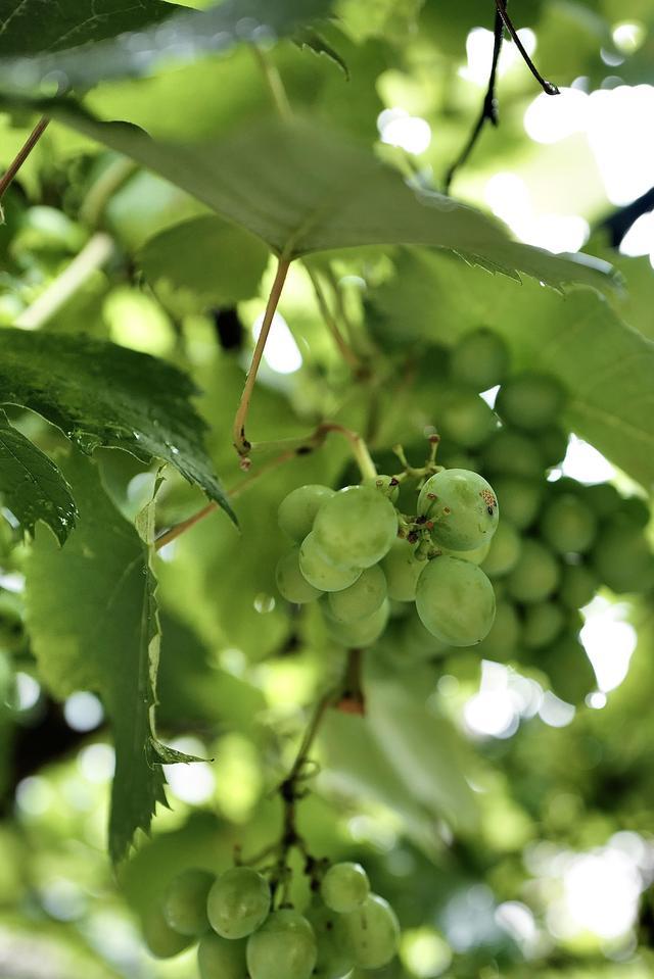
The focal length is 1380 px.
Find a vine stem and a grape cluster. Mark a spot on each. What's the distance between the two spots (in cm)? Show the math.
Vine stem: pixel (257, 360), depth ~ 28.2 cm
Grape cluster: pixel (392, 556), depth ~ 30.2 cm
Gap across the image ~ 5.0 cm
Depth gap = 30.2 - 28.2 = 2.0 cm
Straight-line distance = sqrt(gap across the image**2 + depth gap**2) = sqrt(5.0**2 + 2.0**2) = 5.4 cm
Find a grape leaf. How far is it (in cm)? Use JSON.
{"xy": [326, 196], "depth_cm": 24.2}
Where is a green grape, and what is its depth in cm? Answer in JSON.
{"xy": [455, 601], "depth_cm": 27.6}
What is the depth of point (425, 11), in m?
0.42
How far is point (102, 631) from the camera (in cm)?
33.6
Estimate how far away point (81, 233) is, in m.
0.44
